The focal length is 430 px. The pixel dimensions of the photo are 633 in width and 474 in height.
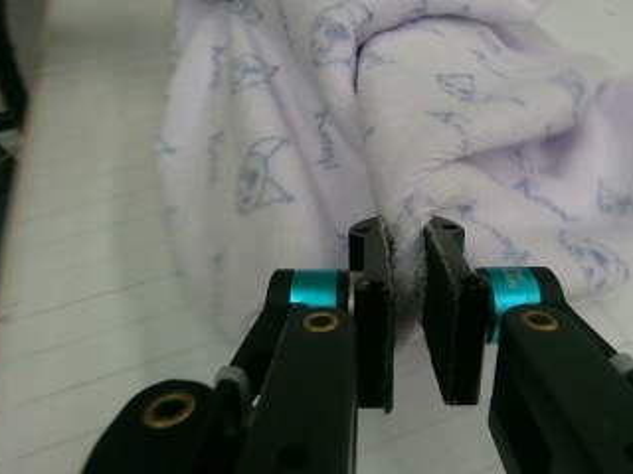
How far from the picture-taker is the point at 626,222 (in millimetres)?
163

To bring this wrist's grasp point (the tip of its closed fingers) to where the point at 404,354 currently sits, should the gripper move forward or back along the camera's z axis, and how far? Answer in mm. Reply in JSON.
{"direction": "forward", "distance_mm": 52}

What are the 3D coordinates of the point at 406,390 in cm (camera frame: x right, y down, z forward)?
(3.3, 5.6, 15.4)

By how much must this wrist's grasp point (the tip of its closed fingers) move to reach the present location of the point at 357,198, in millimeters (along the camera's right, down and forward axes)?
(-6, -19, 32)

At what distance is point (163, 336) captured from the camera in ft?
0.59

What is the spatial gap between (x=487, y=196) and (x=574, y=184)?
55 millimetres

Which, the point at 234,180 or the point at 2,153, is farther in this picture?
the point at 2,153

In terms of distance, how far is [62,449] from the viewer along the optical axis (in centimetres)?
15.7

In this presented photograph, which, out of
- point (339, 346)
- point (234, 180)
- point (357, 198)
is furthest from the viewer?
point (234, 180)

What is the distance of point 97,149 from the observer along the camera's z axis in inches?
10.11

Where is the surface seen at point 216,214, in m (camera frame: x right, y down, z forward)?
(-0.038, -0.009, 0.170)

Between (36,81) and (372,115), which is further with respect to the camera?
(36,81)

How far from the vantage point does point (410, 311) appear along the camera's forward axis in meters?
0.10

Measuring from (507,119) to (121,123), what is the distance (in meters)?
0.22

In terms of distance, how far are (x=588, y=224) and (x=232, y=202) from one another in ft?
0.46

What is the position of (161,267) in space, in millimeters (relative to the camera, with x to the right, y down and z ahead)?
(-69, 14, 201)

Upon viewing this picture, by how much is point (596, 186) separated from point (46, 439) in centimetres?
22.9

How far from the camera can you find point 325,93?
0.16 metres

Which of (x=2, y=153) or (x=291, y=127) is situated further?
(x=2, y=153)

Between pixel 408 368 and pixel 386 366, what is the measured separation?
0.08 m

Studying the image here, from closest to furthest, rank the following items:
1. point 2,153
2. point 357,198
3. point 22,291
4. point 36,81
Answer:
1. point 357,198
2. point 22,291
3. point 36,81
4. point 2,153

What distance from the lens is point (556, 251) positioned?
151 millimetres

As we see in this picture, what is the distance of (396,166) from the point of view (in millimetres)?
119

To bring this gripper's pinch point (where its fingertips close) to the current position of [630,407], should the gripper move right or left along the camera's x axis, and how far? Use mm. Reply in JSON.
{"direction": "right", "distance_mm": 18}

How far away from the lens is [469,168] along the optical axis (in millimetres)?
130

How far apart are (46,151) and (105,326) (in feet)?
0.43

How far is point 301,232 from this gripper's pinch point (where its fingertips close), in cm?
3.6
